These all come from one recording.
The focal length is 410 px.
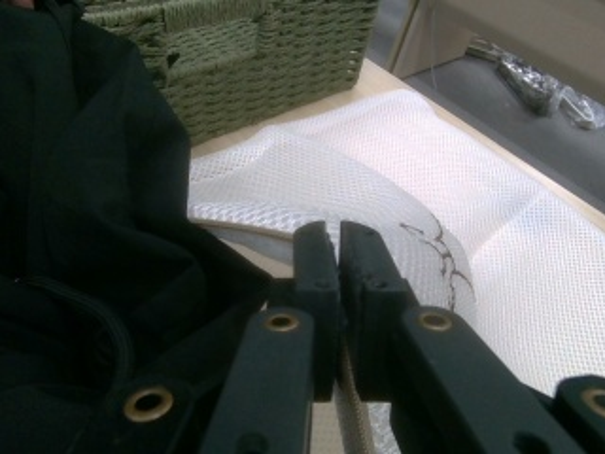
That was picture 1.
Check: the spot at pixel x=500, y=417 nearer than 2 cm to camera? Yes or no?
No.
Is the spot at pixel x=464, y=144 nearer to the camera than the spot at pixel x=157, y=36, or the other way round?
spot at pixel x=157, y=36
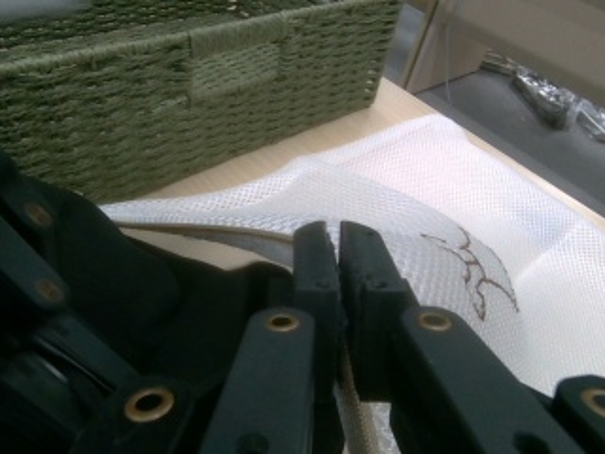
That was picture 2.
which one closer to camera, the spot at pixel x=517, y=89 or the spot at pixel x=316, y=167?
spot at pixel x=316, y=167
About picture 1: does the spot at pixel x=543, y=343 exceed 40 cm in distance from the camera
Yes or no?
No.
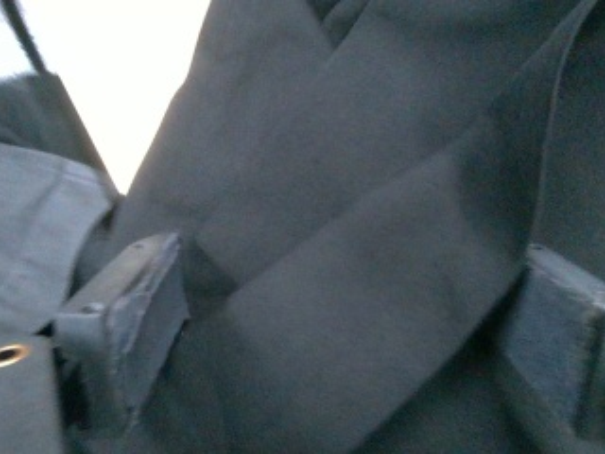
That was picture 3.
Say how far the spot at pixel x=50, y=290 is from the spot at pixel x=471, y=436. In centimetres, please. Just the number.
16.8
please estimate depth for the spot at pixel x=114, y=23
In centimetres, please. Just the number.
23.2
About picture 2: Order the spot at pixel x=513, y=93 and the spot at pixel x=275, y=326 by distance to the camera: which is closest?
spot at pixel x=275, y=326
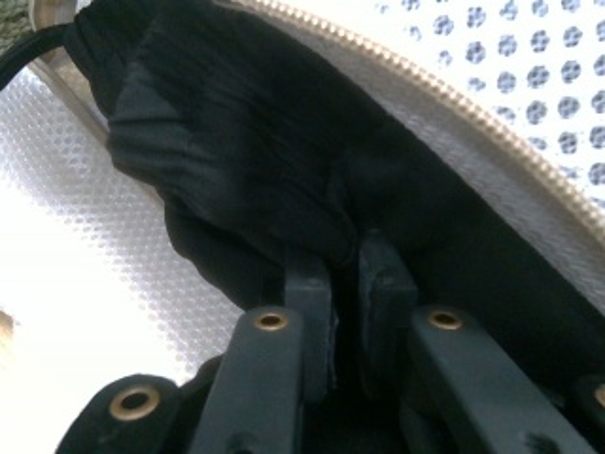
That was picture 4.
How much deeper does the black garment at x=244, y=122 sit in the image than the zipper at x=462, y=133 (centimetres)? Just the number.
2.7
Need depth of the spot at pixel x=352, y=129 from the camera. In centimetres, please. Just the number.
8.6
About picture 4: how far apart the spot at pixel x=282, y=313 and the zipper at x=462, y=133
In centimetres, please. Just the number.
4.1
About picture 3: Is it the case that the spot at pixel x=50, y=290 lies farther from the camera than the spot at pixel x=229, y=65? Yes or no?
No.
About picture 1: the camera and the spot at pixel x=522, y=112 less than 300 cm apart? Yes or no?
Yes.
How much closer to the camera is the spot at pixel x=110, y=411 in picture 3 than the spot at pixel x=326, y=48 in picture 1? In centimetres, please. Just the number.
31.8
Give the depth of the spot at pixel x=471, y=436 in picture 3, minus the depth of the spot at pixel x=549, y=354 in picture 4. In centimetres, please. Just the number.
3.5
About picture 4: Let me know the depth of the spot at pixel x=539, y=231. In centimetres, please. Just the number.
6.6
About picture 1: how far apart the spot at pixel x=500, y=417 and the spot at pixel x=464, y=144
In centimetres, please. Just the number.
40.3
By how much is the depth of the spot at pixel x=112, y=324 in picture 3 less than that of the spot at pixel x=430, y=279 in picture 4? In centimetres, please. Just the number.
2.3
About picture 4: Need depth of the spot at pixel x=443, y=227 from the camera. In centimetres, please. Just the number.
8.6
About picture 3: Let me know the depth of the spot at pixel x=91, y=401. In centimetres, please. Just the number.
6.7
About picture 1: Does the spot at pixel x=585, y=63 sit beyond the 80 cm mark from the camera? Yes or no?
Yes.
